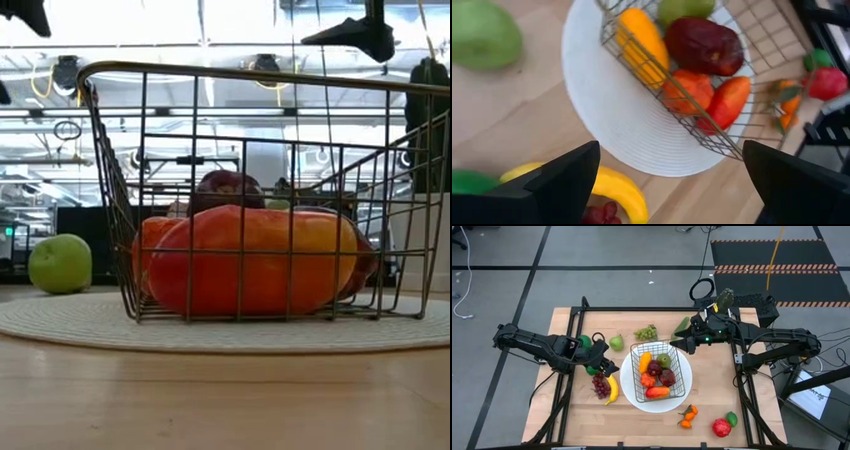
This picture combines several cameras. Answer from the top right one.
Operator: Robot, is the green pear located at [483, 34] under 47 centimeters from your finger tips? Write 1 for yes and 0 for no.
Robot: 1
